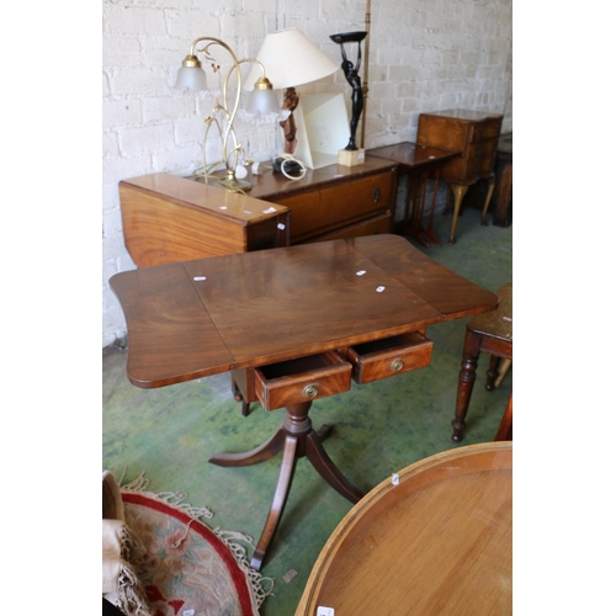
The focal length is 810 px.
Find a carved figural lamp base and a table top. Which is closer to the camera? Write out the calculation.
Carved figural lamp base: at (356, 94), depth: about 341.6 cm
Table top: at (283, 304), depth: about 203.1 cm
Depths: 203.1 < 341.6
Closer to the camera: table top
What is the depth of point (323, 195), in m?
3.139
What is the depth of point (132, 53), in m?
2.738
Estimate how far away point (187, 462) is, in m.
2.493
